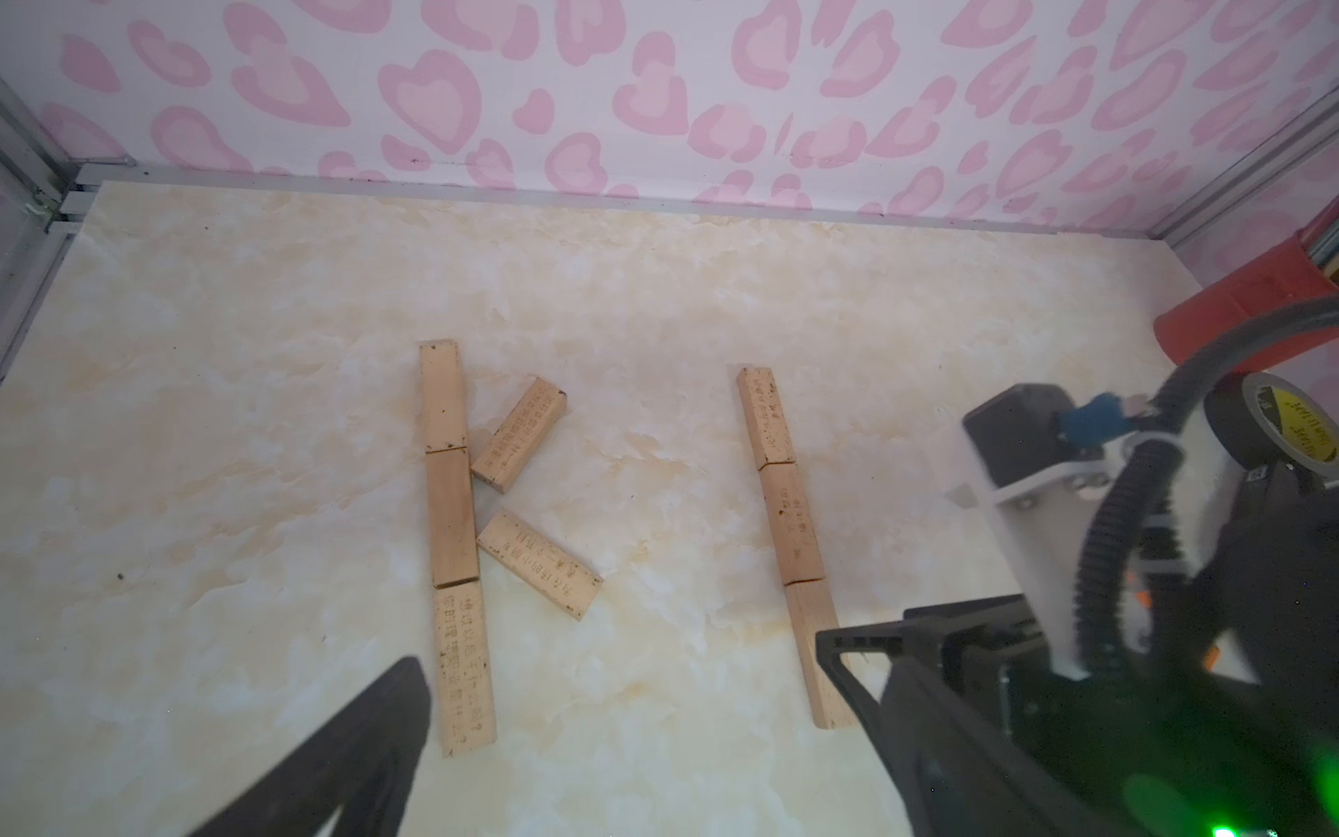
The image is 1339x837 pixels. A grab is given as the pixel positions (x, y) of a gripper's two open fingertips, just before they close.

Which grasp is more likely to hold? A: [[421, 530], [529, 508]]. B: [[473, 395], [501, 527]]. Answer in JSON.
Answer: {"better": "A", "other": "too_narrow"}

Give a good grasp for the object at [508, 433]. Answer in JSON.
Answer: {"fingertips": [[412, 527], [533, 504]]}

